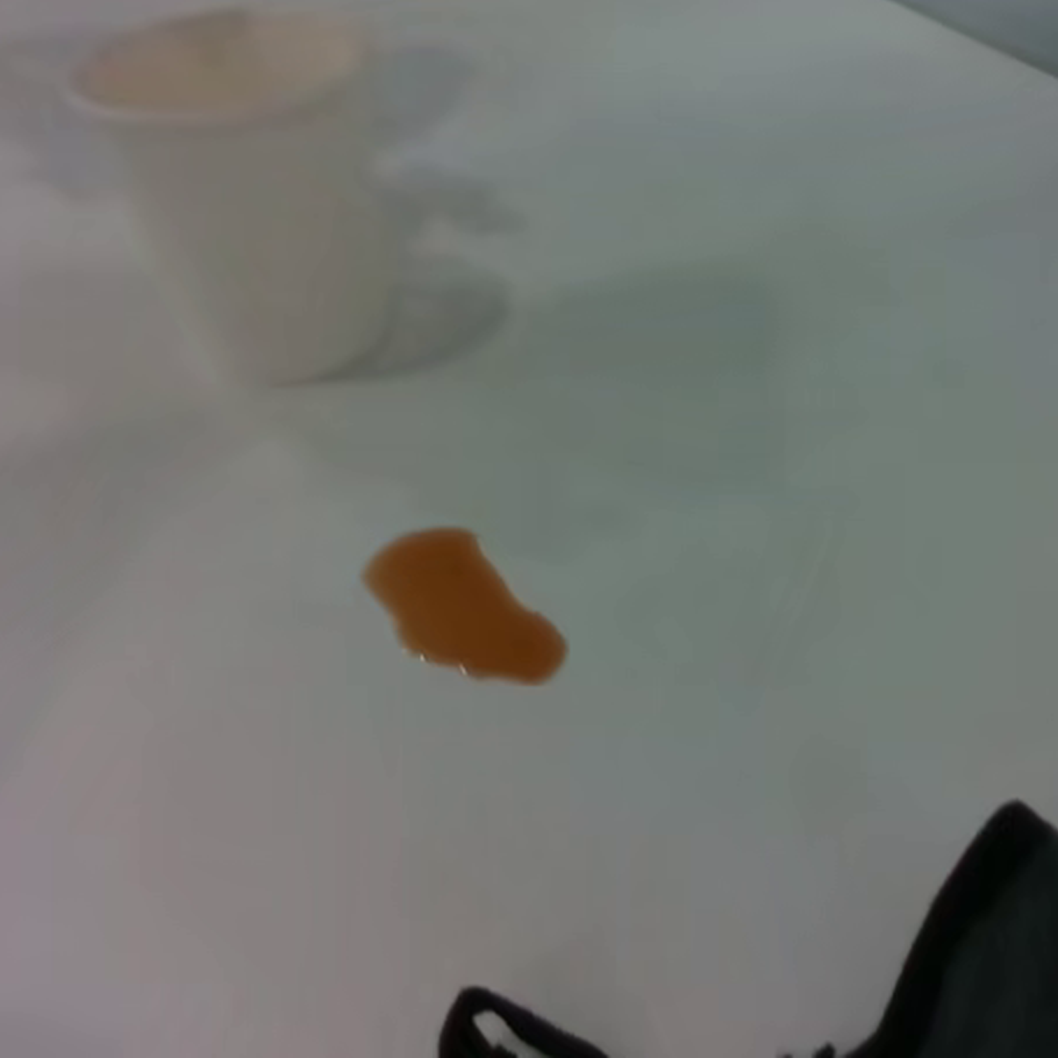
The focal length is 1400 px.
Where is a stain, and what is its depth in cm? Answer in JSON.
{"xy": [463, 605], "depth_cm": 31.6}
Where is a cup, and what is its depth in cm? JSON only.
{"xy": [242, 187], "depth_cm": 34.5}
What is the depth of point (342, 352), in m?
0.39
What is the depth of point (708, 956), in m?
0.24
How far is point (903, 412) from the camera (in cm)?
36.9
